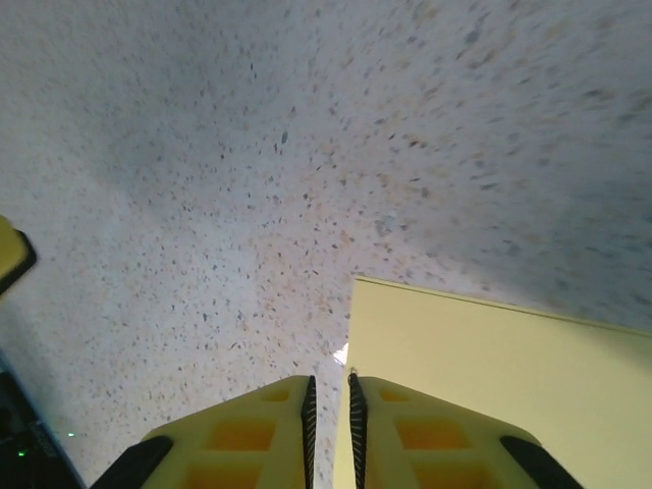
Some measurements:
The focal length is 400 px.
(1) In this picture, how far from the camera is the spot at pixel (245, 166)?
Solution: 0.195 m
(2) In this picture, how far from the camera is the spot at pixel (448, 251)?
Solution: 0.141 m
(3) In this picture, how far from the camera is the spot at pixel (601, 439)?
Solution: 0.118 m
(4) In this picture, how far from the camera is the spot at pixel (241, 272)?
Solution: 0.199 m
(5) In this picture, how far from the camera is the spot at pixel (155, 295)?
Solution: 0.241 m
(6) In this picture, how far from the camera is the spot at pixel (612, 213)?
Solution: 0.114 m
